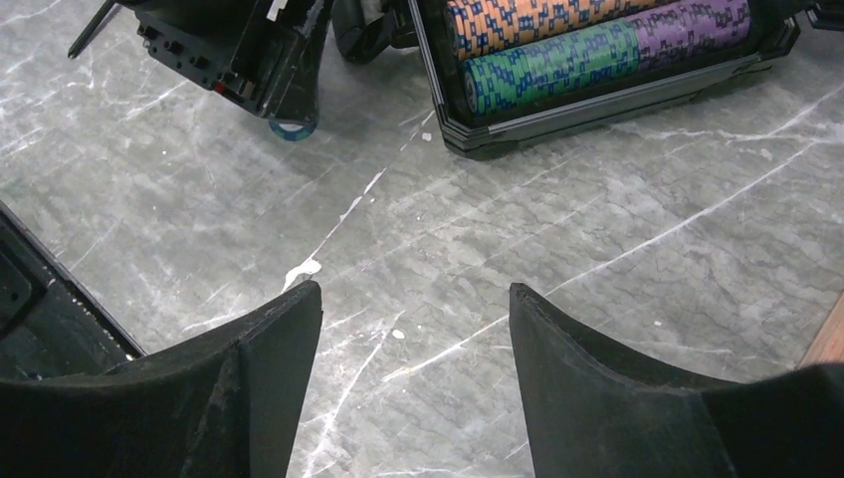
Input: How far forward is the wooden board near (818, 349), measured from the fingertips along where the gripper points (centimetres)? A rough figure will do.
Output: About 4 centimetres along the axis.
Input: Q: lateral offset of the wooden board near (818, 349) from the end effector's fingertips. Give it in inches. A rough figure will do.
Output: Best guess: 10 inches to the right.
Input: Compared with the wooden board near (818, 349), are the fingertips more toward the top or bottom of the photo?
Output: The fingertips are closer to the top edge than the wooden board near (818, 349).
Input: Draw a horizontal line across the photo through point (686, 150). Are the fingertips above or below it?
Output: In the photo, the fingertips are below point (686, 150).
